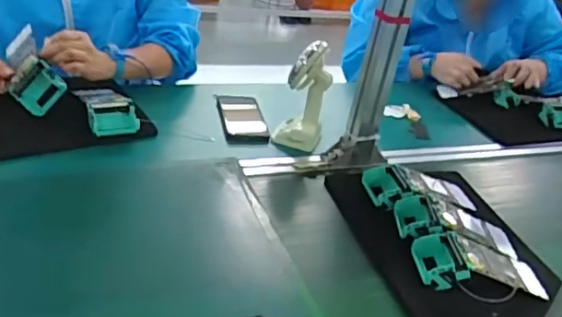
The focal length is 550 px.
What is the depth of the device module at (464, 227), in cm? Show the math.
Edge pixels: (394, 206), (507, 236)
True span ~ 16.6 cm
Span in pixels = sqrt((507 - 394)**2 + (236 - 206)**2) = 117 px
Depth = focal length * true span / span in pixels = 550 * 16.6 / 117 = 78.0 cm
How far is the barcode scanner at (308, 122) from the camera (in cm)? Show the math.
Edge pixels: (323, 41), (292, 148)
True span ~ 18.8 cm
Span in pixels = sqrt((323 - 292)**2 + (148 - 41)**2) = 111 px
Depth = focal length * true span / span in pixels = 550 * 18.8 / 111 = 93.2 cm
